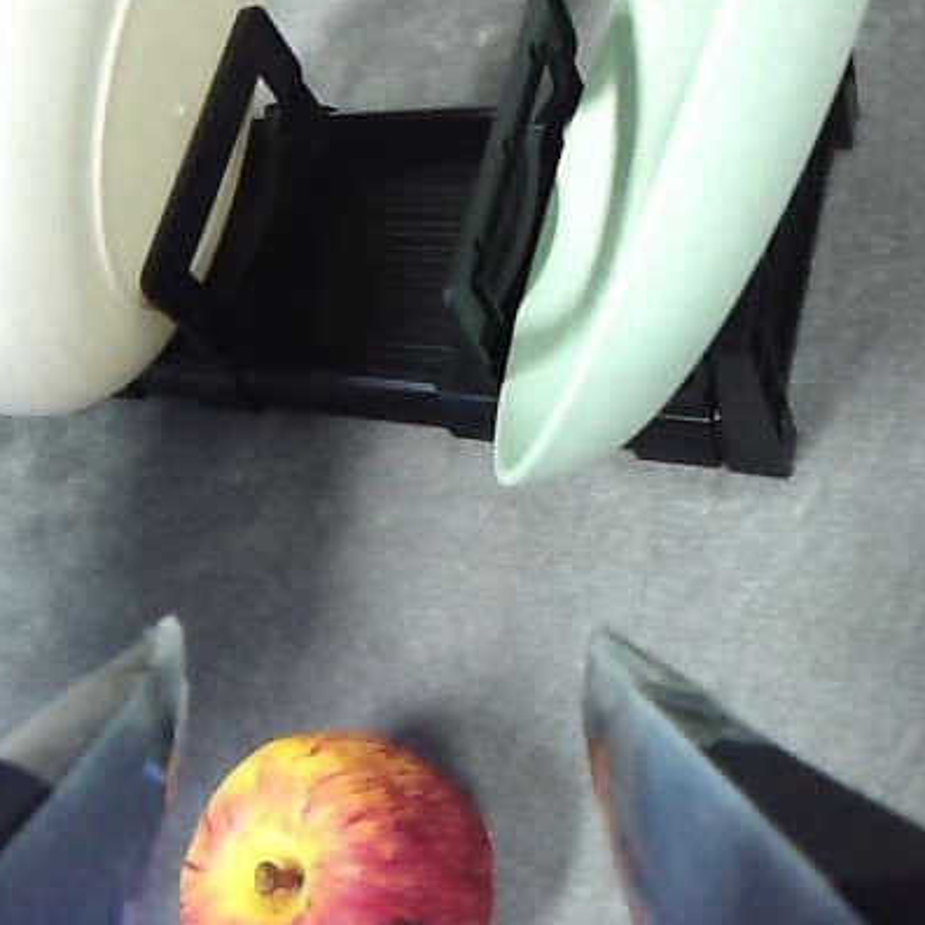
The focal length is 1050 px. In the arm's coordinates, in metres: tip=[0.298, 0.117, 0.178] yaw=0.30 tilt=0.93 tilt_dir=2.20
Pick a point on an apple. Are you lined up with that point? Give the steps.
Apple: pixel (332, 860)
Going straight down, the gripper lands at: (633, 845)
Offset right in the picture ≈ -0.055 m
Offset up in the picture ≈ -0.009 m
Picture right, in the arm's axes = (cos(yaw), sin(yaw)) = (cos(0.30), sin(0.30)) = (0.955, 0.296)
Picture up, in the arm's axes = (-sin(yaw), cos(yaw)) = (-0.296, 0.955)
Move = offset right · picture right + offset up · picture up = -0.055 · (0.955, 0.296) + (-0.009) · (-0.296, 0.955) = (-0.050, -0.025) m
New position = tip + move = (0.298, 0.117) + (-0.050, -0.025) = (0.248, 0.092) m
Length of the move = √((-0.050)² + (-0.025)²) = 0.056 m
Lined up (within 0.02 m)? 0.056 ≥ 0.02, so no
